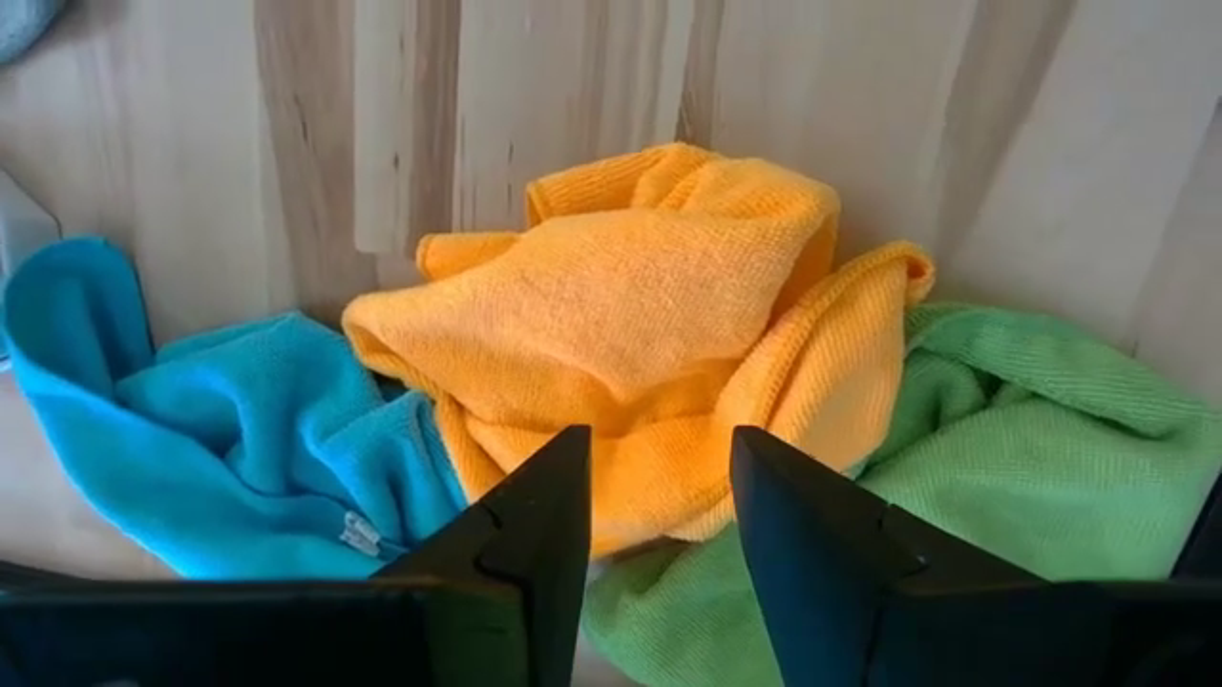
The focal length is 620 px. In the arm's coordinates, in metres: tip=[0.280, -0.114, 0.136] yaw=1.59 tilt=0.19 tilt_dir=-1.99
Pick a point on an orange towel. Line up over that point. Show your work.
Orange towel: pixel (629, 306)
Where the gripper would land: (698, 331)
Offset right in the picture ≈ -0.022 m
Offset up in the picture ≈ 0.008 m
Picture right, in the arm's axes = (cos(yaw), sin(yaw)) = (cos(1.59), sin(1.59)) = (-0.019, 1.000)
Picture up, in the arm's axes = (-sin(yaw), cos(yaw)) = (-1.000, -0.019)
Move = offset right × picture right + offset up × picture up = -0.022 × (-0.019, 1.000) + 0.008 × (-1.000, -0.019) = (-0.008, -0.022) m
Goal = tip + move = (0.280, -0.114) + (-0.008, -0.022) = (0.272, -0.136) m
Distance to move = √((-0.008)² + (-0.022)²) = 0.023 m
Already lined up (within 0.02 m)? 0.023 ≥ 0.02, so no
